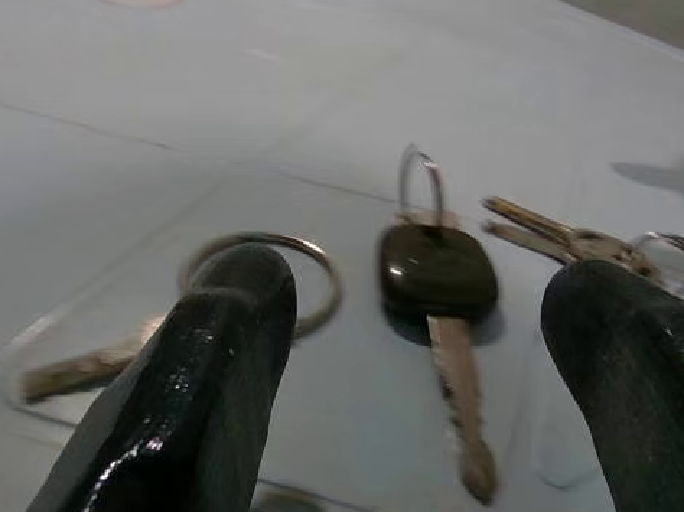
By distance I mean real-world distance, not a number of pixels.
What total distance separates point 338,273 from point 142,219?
60 millimetres

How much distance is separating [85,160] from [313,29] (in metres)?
0.204

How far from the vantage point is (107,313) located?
0.474 ft

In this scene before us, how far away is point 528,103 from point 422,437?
0.759 ft

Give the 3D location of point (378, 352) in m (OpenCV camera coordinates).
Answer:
(0.009, 0.024, 0.144)

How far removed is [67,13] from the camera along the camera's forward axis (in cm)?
31.3

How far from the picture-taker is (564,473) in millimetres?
122

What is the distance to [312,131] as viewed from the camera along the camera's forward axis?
0.775ft

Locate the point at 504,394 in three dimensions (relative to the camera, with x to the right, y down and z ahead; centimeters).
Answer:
(3.8, 3.3, 13.8)

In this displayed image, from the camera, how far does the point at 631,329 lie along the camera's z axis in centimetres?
7.4

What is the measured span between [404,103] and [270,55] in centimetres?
7.8

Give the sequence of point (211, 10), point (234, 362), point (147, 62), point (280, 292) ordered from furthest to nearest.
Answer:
point (211, 10) > point (147, 62) > point (280, 292) > point (234, 362)

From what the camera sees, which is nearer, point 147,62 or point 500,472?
point 500,472

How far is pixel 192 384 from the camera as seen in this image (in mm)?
65

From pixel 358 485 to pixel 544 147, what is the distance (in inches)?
7.57

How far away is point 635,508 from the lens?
74 mm

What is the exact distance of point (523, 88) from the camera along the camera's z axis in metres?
0.324

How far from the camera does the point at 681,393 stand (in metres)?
0.064

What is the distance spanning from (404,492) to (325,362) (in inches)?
1.42

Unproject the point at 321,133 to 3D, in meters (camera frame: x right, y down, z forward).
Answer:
(-0.008, -0.050, 0.237)

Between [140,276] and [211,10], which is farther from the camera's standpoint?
[211,10]

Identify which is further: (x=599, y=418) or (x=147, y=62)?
(x=147, y=62)

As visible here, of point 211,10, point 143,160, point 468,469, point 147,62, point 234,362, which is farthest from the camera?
point 211,10
